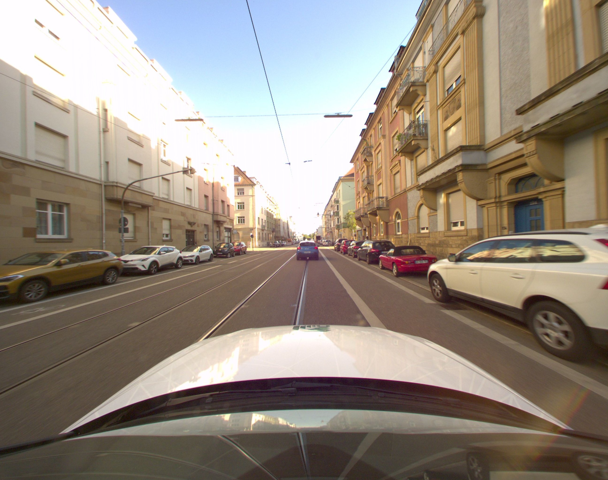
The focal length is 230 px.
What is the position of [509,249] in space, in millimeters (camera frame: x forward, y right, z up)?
(3877, 3436, -179)

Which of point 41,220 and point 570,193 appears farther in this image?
point 41,220

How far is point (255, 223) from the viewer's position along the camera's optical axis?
52.3m

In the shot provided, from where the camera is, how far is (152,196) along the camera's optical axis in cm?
1748

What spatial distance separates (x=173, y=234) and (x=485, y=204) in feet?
74.7

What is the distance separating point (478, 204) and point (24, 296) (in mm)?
16277

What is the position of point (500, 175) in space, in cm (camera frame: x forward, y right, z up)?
(896, 757, 246)

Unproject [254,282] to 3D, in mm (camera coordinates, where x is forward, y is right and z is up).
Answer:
(8357, -1964, -1594)

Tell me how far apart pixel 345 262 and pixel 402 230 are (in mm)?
6913

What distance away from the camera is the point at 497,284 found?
3.91 meters

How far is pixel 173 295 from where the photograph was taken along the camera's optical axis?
6676 millimetres

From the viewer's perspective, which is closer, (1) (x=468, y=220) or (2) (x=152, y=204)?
(1) (x=468, y=220)

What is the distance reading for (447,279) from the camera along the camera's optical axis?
5384mm

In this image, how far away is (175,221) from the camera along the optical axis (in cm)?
2120

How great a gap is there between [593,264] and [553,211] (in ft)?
19.7

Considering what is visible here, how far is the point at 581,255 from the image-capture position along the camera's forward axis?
9.27ft

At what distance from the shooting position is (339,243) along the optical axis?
29.9m

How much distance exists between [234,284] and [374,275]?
5.80 meters

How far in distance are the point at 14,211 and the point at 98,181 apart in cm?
446

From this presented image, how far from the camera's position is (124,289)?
27.2 ft

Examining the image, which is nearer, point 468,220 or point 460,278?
point 460,278

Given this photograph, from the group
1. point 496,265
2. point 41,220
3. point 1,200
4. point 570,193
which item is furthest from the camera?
point 41,220

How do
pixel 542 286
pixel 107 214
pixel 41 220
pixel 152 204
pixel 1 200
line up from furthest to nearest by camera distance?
pixel 152 204, pixel 107 214, pixel 41 220, pixel 1 200, pixel 542 286
